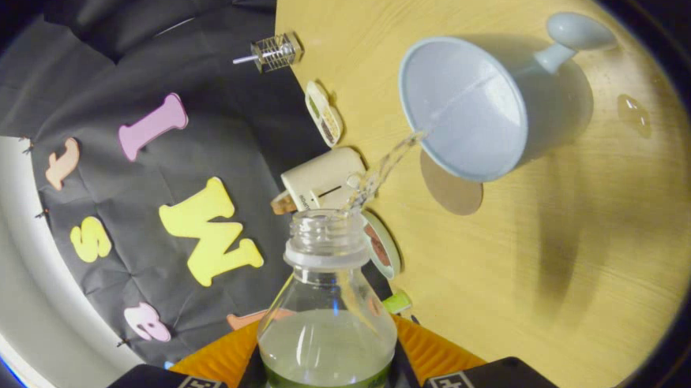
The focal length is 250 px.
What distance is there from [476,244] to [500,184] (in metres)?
0.114

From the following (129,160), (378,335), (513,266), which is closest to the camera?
(378,335)

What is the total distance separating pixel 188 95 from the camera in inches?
25.15

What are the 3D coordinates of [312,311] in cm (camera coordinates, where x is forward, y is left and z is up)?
(9.1, 1.3, -5.4)

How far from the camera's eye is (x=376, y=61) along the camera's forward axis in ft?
0.988

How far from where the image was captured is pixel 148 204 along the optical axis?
0.674m

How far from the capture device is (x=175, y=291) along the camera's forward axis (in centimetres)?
73.0

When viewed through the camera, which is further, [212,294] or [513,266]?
[212,294]

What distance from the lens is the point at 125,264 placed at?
668 mm

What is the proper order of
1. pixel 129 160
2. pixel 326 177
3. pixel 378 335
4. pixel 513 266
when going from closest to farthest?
pixel 378 335 < pixel 513 266 < pixel 326 177 < pixel 129 160

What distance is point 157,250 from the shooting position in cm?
70.0

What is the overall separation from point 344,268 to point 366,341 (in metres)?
0.037

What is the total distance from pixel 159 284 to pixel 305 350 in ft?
3.223

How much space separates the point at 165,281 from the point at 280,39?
97.2 cm

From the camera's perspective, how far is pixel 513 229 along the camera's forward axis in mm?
217

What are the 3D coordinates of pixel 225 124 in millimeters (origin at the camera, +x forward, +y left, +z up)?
(682, 357, 251)

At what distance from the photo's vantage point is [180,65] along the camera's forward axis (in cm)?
60.6

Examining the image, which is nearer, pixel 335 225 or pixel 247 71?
pixel 335 225

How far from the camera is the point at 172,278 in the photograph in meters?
0.723

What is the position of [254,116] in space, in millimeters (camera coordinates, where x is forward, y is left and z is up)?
(696, 266, 273)

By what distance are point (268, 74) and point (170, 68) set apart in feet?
1.208

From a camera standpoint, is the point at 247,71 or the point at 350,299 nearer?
the point at 350,299

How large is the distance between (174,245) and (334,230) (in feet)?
2.835
